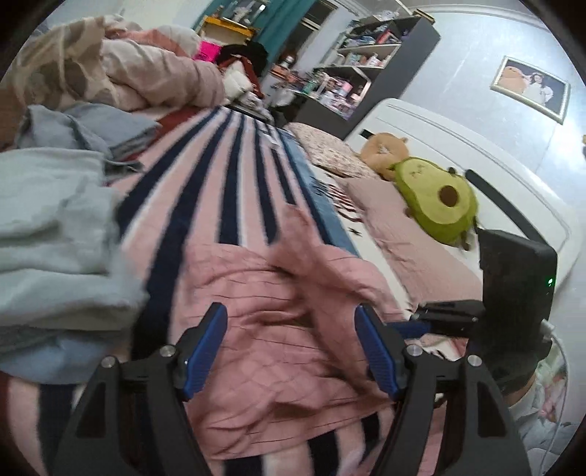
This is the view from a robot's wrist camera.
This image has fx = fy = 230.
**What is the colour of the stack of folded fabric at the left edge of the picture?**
Grey

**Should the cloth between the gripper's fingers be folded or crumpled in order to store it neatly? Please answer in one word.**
Folded

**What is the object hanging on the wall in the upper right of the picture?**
A framed picture

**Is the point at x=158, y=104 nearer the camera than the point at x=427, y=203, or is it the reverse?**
the point at x=158, y=104

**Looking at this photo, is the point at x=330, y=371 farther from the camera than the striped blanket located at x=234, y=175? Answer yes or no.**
no

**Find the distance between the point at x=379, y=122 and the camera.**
122.9 centimetres

